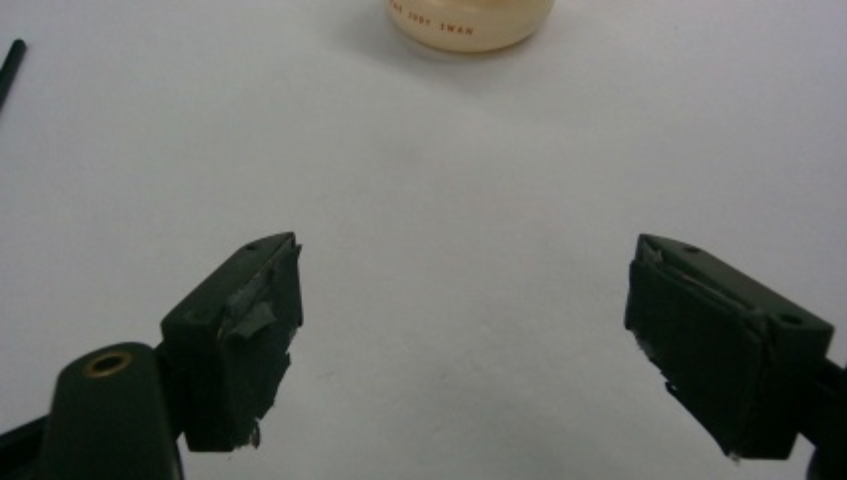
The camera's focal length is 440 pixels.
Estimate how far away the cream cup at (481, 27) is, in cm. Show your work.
True size ≈ 8.0 cm
Opposite edges: (398, 27), (540, 27)
Apparent size = 540 - 398 = 142 px
Distance from the camera = focal length × true size / apparent size = 440 × 8.0 / 142 = 24.8 cm
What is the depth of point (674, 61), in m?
0.248
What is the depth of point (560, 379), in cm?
15.6
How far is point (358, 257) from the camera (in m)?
0.184
